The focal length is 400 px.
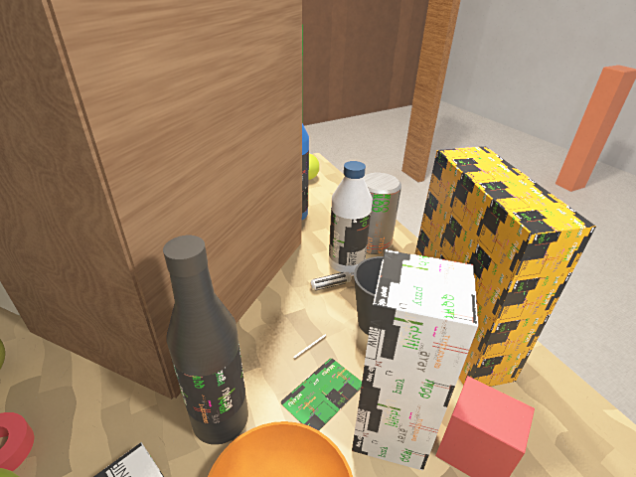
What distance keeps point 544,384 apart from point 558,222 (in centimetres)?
23.4

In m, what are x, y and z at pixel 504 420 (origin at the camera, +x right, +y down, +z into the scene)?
(0.166, 0.162, 0.359)

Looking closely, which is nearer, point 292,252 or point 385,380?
point 385,380

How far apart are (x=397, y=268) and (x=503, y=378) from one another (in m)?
0.255

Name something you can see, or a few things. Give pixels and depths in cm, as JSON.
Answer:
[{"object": "box", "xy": [503, 251], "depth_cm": 37.6}, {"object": "block", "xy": [486, 431], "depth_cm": 35.1}, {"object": "bottle", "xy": [204, 346], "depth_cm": 33.0}]

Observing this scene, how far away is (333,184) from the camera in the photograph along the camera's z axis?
2.849 feet

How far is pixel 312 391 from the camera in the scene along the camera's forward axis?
0.464 meters

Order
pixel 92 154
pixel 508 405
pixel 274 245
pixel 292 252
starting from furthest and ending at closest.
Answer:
pixel 292 252 → pixel 274 245 → pixel 508 405 → pixel 92 154

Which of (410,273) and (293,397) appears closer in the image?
(410,273)

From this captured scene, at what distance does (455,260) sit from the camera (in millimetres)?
460

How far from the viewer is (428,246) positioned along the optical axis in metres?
0.520

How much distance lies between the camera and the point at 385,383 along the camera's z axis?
33.4 cm

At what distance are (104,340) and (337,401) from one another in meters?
0.265

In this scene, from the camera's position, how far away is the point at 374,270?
541 millimetres

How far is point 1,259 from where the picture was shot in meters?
0.437

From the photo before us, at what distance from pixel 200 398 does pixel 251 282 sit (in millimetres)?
209

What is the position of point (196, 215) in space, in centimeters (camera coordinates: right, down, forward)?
(-12.1, -2.3, 40.0)

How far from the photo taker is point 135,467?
366 mm
